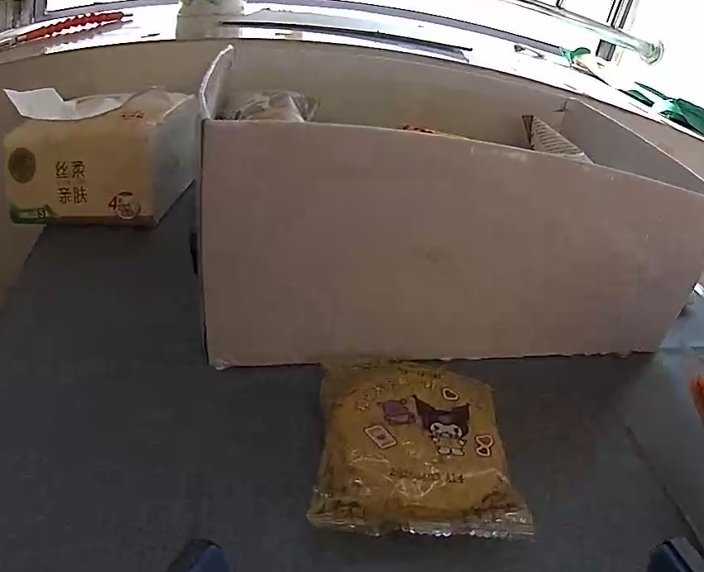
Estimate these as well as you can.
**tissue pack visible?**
yes

